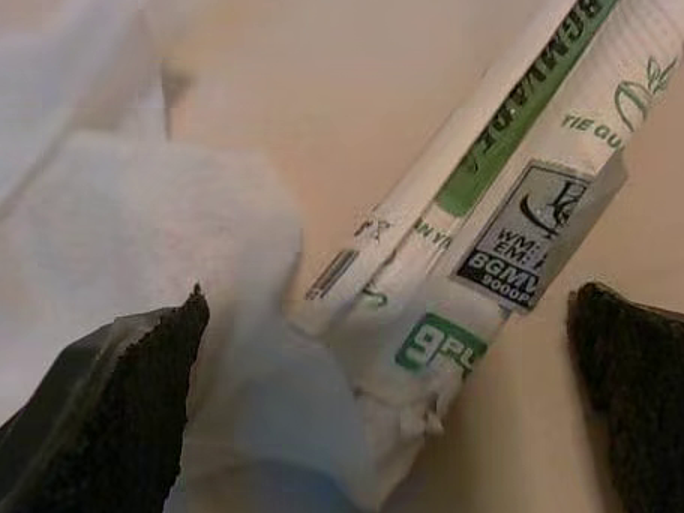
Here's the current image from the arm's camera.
Point to the white-and-green wrapper. (Use NOT_FOUND if it's out of view.)
=> x=525, y=171
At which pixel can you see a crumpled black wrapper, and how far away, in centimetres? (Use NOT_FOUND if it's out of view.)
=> NOT_FOUND
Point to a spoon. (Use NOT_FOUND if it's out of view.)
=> NOT_FOUND
Locate a tissue with one point. (Use NOT_FOUND if it's out of view.)
=> x=77, y=248
